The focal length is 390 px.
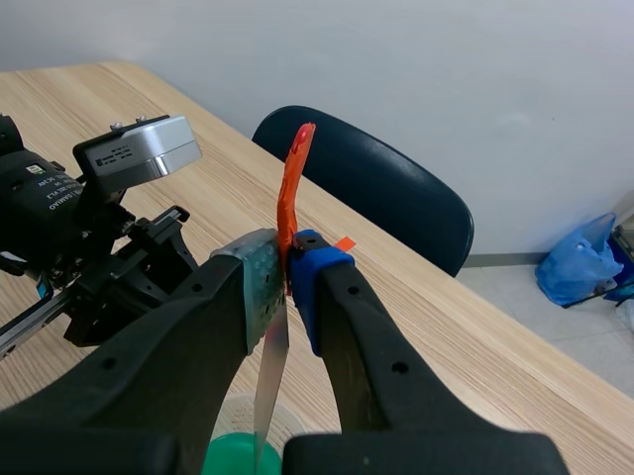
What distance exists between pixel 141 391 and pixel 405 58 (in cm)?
105.2

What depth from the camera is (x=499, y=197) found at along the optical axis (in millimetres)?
1439

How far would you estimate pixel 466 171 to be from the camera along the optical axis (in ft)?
4.28

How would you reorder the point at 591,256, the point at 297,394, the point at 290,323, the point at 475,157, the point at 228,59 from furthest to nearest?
the point at 591,256, the point at 475,157, the point at 228,59, the point at 290,323, the point at 297,394

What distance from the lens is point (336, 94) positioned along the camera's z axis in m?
1.00

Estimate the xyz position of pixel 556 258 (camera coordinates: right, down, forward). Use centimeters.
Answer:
(103.6, 10.6, 170.5)

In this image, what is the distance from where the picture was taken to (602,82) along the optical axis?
3.839 ft

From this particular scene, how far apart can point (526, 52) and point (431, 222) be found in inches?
29.70

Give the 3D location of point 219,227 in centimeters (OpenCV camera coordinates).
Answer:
(-14.1, -1.1, 52.9)

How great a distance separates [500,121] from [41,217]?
1246 millimetres

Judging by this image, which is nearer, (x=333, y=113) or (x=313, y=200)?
(x=313, y=200)

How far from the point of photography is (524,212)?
5.050 ft

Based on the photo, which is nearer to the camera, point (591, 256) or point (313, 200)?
point (313, 200)

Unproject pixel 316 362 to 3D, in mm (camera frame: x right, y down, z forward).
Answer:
(-7, 136, 413)

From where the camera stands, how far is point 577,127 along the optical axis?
1.28 meters

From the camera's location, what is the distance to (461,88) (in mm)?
1070

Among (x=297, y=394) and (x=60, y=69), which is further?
(x=60, y=69)

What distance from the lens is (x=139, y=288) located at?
24.4 centimetres

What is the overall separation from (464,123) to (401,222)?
687 mm

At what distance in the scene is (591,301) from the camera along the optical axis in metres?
1.81

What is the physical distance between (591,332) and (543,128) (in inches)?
38.61

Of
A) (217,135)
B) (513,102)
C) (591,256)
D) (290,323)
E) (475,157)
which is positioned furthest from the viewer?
(591,256)

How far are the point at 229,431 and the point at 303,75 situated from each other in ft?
2.74
